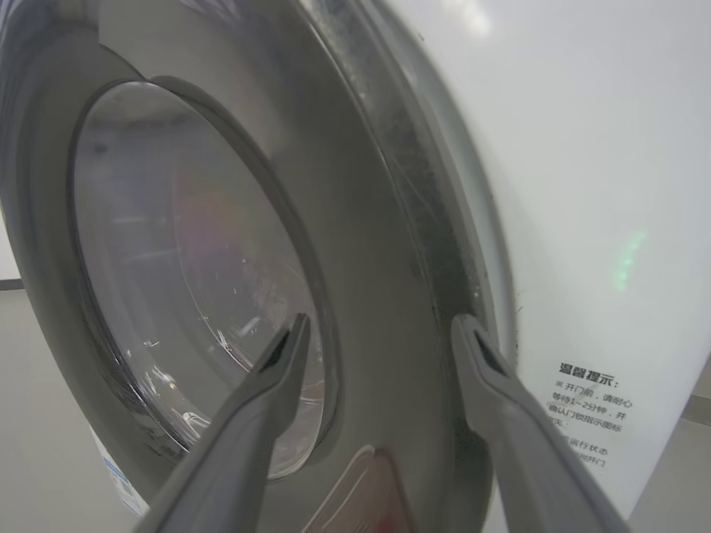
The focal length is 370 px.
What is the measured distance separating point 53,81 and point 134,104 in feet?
0.199

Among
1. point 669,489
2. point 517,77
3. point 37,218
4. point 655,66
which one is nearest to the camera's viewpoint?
point 655,66

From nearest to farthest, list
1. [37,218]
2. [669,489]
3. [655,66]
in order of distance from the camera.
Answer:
1. [655,66]
2. [37,218]
3. [669,489]

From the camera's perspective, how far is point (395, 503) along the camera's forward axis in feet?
0.525

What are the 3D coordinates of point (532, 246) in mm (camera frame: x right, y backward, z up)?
(73, -149, 8)

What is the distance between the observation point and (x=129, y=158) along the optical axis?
261 mm

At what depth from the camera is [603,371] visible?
148mm

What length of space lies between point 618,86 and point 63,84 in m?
0.299

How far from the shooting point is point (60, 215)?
0.301m

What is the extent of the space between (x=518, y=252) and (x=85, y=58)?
10.11 inches

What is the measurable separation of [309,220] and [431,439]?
0.097 m

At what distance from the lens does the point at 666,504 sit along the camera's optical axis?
0.615 meters

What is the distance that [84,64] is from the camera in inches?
8.34

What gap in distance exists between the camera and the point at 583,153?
0.129 m

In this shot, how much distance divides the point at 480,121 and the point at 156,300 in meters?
0.304

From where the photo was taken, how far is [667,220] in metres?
0.121

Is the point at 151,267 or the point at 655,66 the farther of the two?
the point at 151,267

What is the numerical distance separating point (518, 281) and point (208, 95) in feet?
0.511

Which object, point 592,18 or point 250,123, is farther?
point 250,123

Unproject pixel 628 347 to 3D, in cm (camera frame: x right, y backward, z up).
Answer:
(10.8, -14.0, -3.2)

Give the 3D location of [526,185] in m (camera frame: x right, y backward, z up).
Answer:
(0.068, -0.143, 0.032)

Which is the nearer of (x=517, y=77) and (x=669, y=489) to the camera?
(x=517, y=77)

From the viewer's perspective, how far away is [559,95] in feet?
0.416
